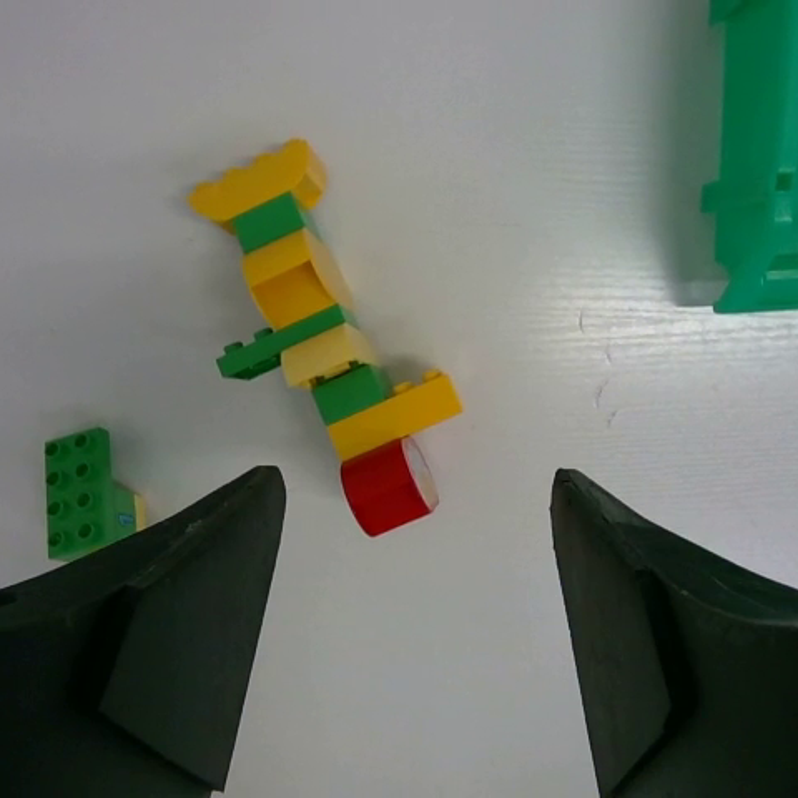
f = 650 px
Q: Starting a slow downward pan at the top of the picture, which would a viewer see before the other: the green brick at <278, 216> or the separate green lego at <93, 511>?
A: the green brick
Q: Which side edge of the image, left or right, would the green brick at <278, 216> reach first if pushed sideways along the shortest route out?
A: left
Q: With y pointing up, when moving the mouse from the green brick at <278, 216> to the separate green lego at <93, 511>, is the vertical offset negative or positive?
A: negative
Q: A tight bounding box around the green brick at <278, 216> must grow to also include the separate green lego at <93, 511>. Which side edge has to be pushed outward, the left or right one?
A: left
